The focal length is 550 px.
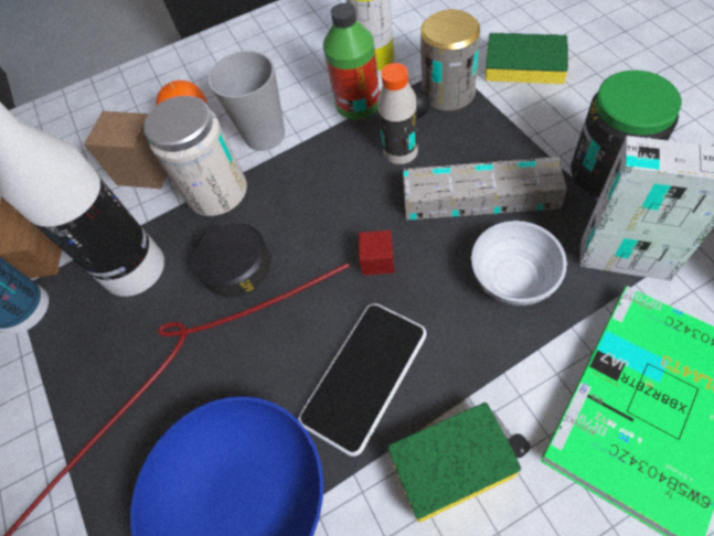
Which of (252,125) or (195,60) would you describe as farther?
(195,60)

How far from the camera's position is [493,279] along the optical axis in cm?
61.0

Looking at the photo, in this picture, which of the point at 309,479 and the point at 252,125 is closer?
the point at 309,479

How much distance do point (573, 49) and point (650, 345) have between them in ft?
1.53

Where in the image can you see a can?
(231, 259)

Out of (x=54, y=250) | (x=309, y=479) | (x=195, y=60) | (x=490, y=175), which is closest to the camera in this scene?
(x=309, y=479)

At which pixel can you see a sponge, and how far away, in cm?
(454,461), 49.3 cm

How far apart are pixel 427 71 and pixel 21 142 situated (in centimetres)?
46.0

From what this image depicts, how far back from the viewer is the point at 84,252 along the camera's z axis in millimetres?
575

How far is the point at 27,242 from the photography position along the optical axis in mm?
646

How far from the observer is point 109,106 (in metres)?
0.83

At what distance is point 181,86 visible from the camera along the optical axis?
744mm

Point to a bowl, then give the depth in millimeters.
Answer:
[519, 263], 617 millimeters

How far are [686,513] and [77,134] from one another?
2.836 ft

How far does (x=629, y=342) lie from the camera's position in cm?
53.8

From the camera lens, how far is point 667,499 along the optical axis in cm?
46.9

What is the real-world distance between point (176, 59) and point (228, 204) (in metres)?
0.33

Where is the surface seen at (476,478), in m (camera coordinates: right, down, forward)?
(0.104, 0.183, 0.484)

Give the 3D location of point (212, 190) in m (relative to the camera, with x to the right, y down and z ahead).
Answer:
(-0.170, -0.092, 0.659)

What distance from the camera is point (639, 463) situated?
1.591ft
